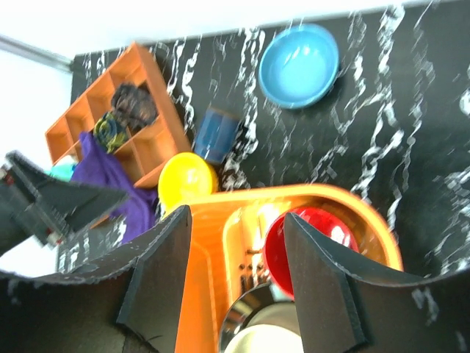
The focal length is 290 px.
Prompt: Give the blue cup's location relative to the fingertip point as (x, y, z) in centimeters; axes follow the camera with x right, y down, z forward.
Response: (-3.2, -8.8, 30.7)

